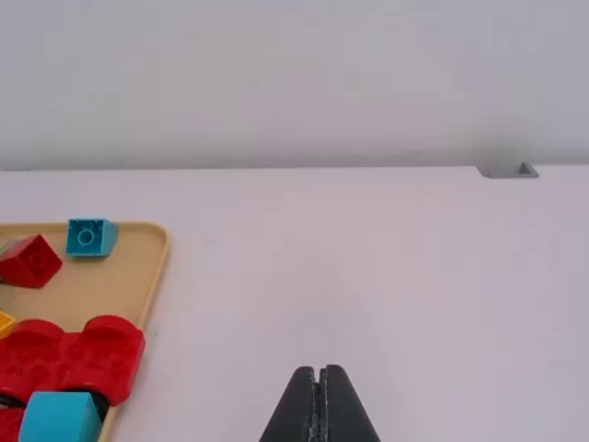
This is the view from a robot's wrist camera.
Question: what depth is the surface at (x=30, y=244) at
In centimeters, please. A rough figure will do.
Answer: Approximately 39 cm.

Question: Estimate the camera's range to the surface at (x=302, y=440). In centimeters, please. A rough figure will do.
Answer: Approximately 7 cm.

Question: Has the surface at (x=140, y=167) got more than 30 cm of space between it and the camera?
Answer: Yep.

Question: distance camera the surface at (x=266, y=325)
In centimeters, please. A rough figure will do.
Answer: Approximately 36 cm.

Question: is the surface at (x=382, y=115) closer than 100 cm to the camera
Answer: Yep.

